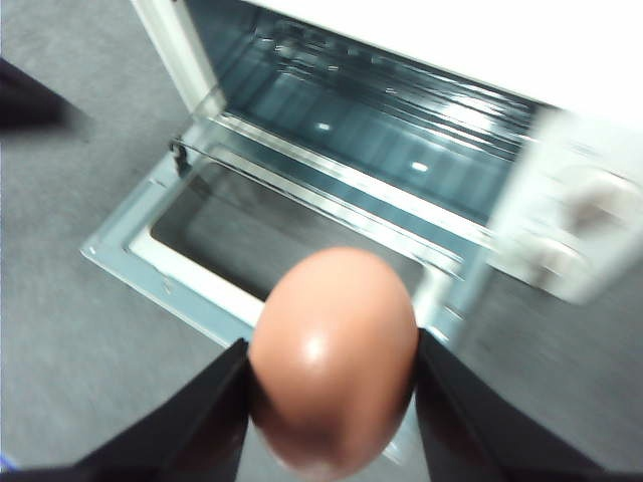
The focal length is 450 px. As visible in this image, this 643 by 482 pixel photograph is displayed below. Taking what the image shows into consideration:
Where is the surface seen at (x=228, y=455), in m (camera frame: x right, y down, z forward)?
(-0.022, 0.046, 0.097)

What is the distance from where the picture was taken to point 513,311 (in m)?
0.366

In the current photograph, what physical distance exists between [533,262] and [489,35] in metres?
0.160

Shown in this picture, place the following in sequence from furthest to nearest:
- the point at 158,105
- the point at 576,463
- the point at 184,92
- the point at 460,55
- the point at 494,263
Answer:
the point at 158,105, the point at 184,92, the point at 494,263, the point at 460,55, the point at 576,463

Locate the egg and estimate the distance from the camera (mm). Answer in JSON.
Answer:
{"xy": [334, 371], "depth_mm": 96}

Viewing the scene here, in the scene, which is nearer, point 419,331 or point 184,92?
point 419,331

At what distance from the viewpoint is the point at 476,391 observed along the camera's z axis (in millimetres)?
88

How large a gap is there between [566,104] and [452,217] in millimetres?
142

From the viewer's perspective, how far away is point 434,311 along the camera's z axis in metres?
0.371

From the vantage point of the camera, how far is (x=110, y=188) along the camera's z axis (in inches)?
17.83

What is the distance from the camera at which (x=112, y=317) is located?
1.279 ft

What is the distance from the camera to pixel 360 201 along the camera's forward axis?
0.389 metres

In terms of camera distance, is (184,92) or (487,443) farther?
(184,92)

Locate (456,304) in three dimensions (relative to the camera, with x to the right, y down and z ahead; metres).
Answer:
(0.104, 0.054, 0.372)

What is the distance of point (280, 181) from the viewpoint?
1.410 ft

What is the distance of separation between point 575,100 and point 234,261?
0.293 m

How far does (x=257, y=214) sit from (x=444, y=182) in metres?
0.174

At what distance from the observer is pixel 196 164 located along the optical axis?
461mm
